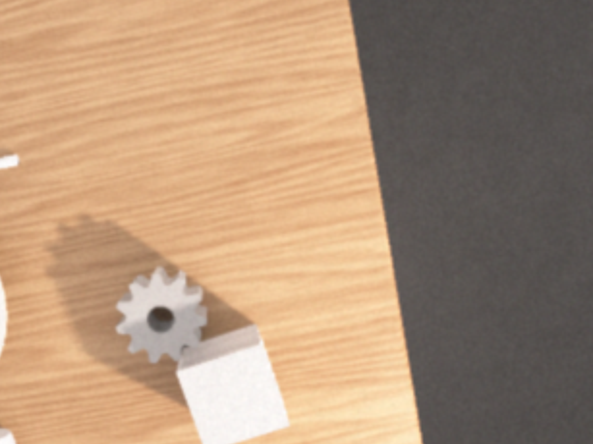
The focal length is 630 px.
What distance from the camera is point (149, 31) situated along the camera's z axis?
300mm

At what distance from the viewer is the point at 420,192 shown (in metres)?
1.29

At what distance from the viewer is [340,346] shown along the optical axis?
32.3cm

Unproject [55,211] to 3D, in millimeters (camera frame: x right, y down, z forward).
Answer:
(-119, -6, 300)

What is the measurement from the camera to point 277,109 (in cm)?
31.0

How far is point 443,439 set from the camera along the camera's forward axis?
1331mm

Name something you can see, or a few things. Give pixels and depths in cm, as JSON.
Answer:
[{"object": "block", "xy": [230, 388], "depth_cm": 27.7}, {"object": "gear", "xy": [157, 329], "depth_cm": 29.3}]

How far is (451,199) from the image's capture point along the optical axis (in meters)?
1.30

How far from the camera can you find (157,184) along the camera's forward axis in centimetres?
30.5

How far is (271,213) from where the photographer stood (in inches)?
12.34
